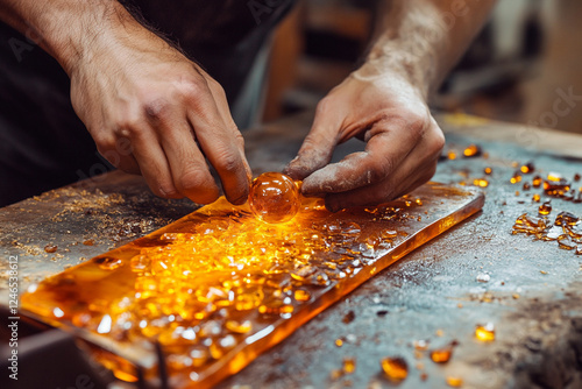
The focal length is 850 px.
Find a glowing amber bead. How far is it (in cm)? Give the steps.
Location: (274, 198)
Edge pixels: (255, 178), (293, 216)
Span in the image = √((293 - 255)² + (216 - 178)²) = 54 px
Real span ≈ 3.5 cm
Depth = focal length · real span / span in the image = 850 · 3.5 / 54 = 55.1 cm
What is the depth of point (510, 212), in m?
0.608
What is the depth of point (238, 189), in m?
0.555
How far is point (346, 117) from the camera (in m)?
0.627
